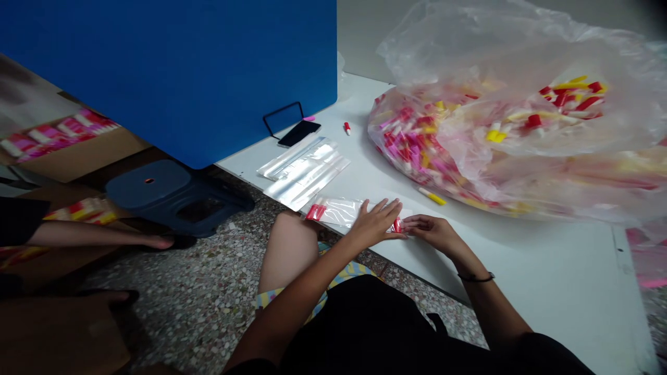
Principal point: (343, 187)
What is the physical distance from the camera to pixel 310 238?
39.0cm

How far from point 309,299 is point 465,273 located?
0.826ft

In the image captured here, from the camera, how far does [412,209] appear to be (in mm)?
397

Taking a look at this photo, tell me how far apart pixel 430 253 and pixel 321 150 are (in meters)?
0.41

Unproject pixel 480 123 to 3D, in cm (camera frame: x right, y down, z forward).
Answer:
(30.5, -18.9, 36.5)

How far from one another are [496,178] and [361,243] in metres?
0.32

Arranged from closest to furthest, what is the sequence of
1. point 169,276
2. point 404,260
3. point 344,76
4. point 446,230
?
point 446,230 < point 404,260 < point 344,76 < point 169,276

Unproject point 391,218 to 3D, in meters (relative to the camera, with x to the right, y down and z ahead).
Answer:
(0.099, 0.086, 0.339)

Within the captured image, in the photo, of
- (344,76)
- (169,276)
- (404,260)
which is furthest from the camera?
(169,276)

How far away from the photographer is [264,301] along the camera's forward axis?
29.8cm

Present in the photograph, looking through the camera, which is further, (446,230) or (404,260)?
(404,260)

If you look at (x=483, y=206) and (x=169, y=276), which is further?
(x=169, y=276)

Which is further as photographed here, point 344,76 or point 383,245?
point 344,76

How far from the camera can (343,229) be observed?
357 mm

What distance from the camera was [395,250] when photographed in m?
0.34

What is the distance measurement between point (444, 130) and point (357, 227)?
0.32 m

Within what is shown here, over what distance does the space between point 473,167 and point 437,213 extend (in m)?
0.15

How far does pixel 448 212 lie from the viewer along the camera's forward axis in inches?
15.48

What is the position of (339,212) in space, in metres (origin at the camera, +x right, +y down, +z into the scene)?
(-0.011, 0.080, 0.380)

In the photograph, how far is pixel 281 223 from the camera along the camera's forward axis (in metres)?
0.39

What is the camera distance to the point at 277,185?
0.38m

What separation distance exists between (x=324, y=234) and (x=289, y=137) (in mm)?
420

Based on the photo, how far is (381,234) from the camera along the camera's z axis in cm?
32.4
